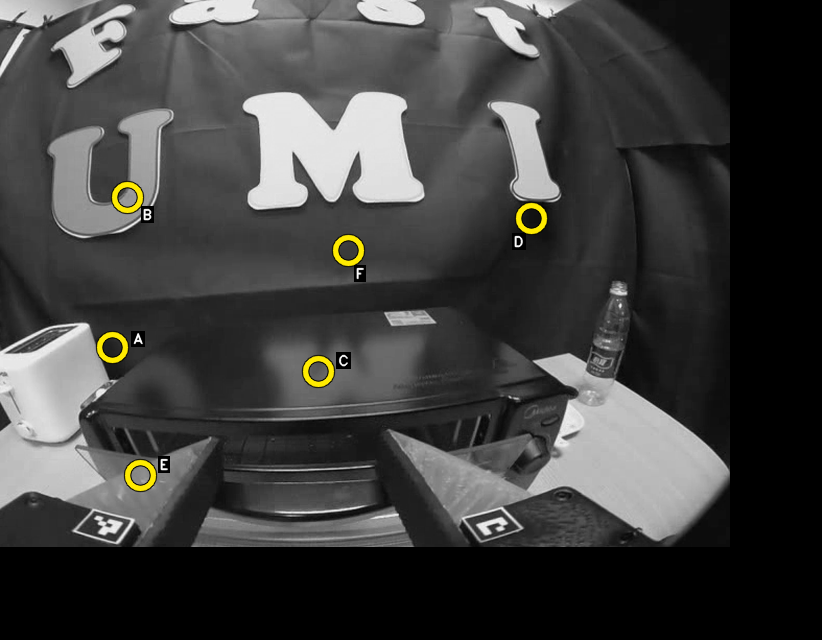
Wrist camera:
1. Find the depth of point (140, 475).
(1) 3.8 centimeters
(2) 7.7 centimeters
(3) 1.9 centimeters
2
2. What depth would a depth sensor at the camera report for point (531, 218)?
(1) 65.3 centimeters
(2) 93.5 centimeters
1
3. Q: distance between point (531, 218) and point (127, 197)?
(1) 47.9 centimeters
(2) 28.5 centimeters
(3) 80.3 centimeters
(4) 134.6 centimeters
3
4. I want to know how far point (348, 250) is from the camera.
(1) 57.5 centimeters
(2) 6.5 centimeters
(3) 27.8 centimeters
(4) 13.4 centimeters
1
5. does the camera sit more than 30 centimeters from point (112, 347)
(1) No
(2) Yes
2
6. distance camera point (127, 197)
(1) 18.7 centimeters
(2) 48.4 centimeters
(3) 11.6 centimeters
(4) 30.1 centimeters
2
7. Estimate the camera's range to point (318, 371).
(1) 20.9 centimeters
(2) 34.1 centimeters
1
